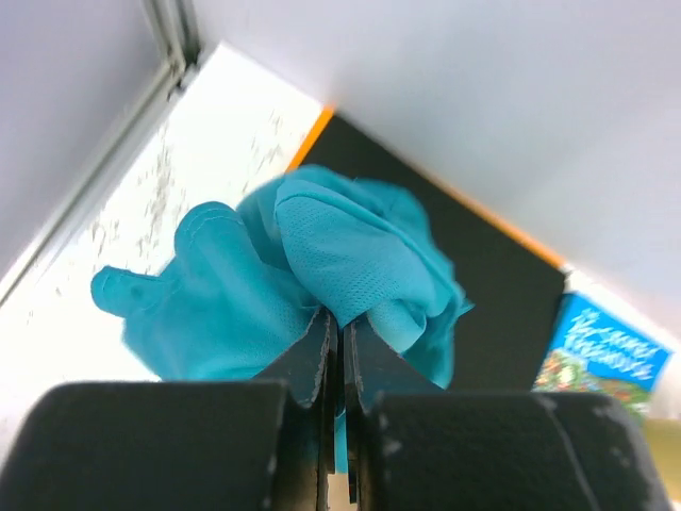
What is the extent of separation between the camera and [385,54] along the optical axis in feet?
1.023

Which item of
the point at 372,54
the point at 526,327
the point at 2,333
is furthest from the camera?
the point at 526,327

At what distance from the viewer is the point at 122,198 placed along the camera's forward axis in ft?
1.227

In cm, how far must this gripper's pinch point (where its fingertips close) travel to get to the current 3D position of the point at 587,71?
21.0

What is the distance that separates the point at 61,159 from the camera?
14.55 inches

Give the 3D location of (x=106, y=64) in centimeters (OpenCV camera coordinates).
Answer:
(-20.6, -16.6, 35.5)

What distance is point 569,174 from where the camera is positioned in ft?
1.071

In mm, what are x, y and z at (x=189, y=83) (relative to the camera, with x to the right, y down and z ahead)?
(-154, -170, 405)

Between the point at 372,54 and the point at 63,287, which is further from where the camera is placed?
the point at 63,287

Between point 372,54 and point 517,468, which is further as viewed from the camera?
point 372,54

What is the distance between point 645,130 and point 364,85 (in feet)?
0.691

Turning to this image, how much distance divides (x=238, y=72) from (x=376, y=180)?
17.3cm

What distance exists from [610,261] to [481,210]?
134mm

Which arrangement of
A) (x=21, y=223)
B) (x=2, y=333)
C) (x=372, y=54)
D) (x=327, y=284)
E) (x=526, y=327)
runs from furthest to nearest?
(x=526, y=327) > (x=21, y=223) > (x=2, y=333) > (x=372, y=54) > (x=327, y=284)

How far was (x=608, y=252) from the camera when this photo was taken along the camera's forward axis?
398 mm

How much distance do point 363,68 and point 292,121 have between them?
105 mm

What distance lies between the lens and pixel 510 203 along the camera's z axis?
40.9cm

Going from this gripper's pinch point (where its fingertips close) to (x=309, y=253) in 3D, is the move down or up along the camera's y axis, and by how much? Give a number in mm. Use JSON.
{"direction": "up", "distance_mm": 20}

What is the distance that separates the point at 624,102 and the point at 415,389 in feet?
0.836

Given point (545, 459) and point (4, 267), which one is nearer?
point (545, 459)

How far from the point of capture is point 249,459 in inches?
1.20

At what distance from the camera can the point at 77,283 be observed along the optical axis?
1.176 feet

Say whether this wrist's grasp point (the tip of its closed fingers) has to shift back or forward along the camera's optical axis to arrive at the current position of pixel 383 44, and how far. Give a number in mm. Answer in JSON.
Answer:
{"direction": "forward", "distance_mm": 153}

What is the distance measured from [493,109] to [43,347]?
0.411 metres

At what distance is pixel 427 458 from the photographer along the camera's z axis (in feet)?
0.099

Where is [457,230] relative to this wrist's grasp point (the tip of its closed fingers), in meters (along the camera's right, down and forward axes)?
(0.116, -0.047, 0.283)

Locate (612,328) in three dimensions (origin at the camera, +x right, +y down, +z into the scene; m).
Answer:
(0.288, 0.077, 0.448)
